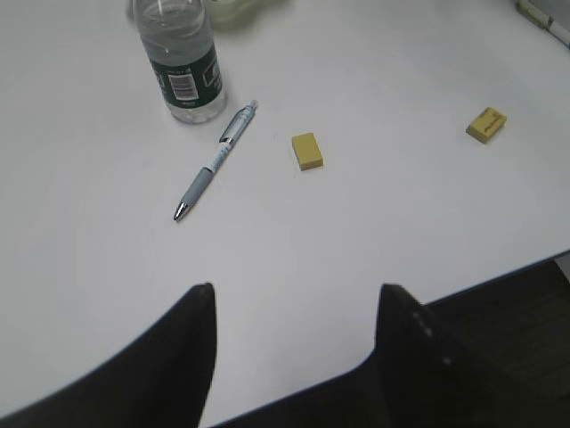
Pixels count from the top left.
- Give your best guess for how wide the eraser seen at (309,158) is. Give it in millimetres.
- roughly 20 millimetres
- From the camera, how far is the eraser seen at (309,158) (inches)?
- roughly 15.6 inches
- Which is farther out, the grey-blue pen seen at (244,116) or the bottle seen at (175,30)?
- the grey-blue pen
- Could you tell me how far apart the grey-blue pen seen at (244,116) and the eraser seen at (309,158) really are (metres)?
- roughly 0.083 metres
